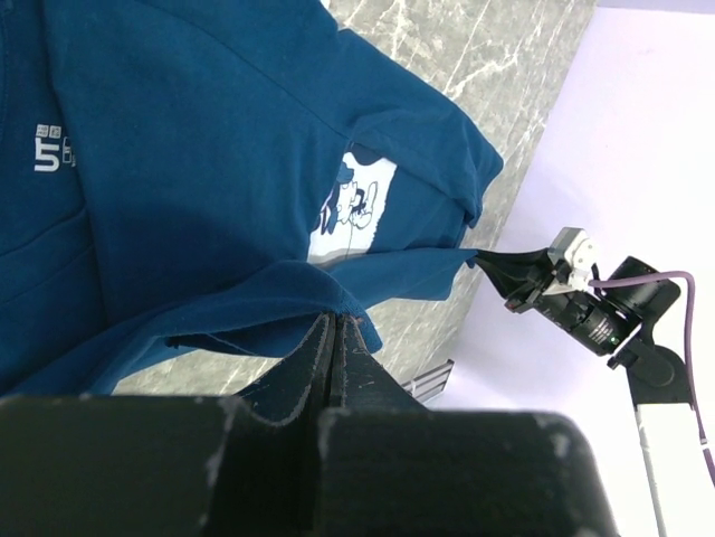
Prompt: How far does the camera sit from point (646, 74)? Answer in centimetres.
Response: The depth of point (646, 74) is 71.7 cm.

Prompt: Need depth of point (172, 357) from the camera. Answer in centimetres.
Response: Point (172, 357) lies at roughly 31.5 cm from the camera.

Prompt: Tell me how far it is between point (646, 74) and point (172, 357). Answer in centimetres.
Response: Measured in 3D, the distance from point (646, 74) to point (172, 357) is 83.1 cm.

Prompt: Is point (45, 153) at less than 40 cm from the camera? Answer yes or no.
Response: Yes

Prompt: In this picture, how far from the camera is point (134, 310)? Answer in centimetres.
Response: Point (134, 310) is at a depth of 27.1 cm.

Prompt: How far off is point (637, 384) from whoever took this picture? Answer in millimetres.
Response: From where the picture was taken, point (637, 384) is about 495 mm away.

